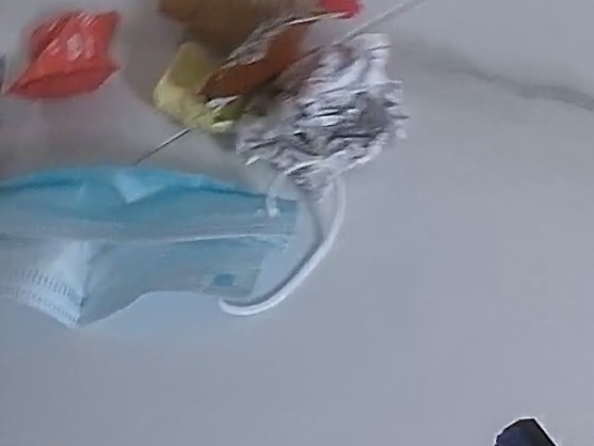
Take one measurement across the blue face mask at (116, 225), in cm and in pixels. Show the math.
Real span ≈ 5.8 cm
Edge pixels: (116, 168), (116, 311)
Span in the image = 311 - 168 = 143 px
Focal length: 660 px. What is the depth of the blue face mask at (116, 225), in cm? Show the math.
Distance = focal length × real span / span in the image = 660 × 5.8 / 143 = 26.8 cm
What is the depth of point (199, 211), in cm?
24.4
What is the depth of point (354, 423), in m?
0.23
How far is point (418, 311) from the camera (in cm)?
24.3
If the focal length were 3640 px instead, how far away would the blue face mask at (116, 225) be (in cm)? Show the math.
Distance = focal length × real span / span in the image = 3640 × 5.8 / 143 = 147.6 cm
